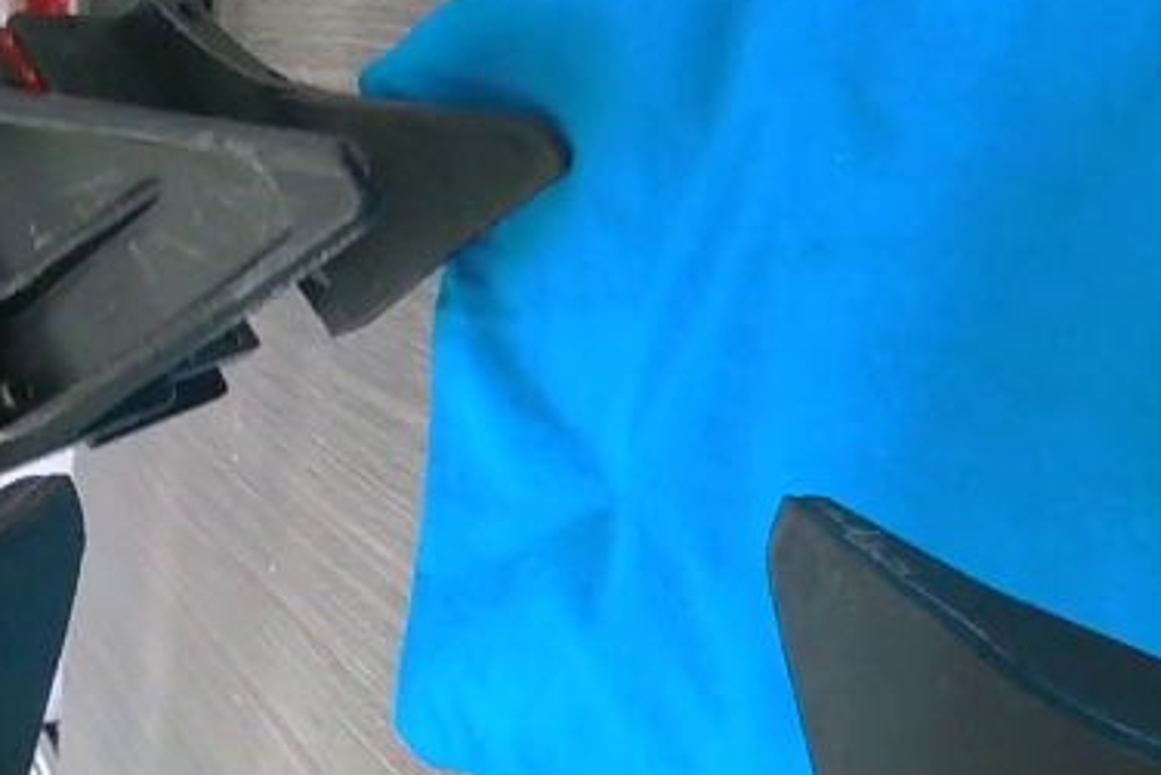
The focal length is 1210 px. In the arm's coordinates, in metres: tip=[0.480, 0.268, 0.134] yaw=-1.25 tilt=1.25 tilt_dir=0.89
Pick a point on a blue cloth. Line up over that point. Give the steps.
Blue cloth: at (980, 81)
Going straight down, the gripper lands at: (884, 501)
Gap right in the picture ≈ 0.017 m
Gap up in the picture ≈ 0.065 m
Picture right, in the arm's axes = (cos(yaw), sin(yaw)) = (cos(-1.25), sin(-1.25)) = (0.315, -0.949)
Picture up, in the arm's axes = (-sin(yaw), cos(yaw)) = (0.949, 0.315)
Move = gap right × picture right + gap up × picture up = 0.017 × (0.315, -0.949) + 0.065 × (0.949, 0.315) = (0.067, 0.004) m
New position = tip + move = (0.480, 0.268) + (0.067, 0.004) = (0.547, 0.272) m
Length of the move = √(0.067² + 0.004²) = 0.067 m
Lined up before moving (within 0.02 m)? 0.067 ≥ 0.02, so no
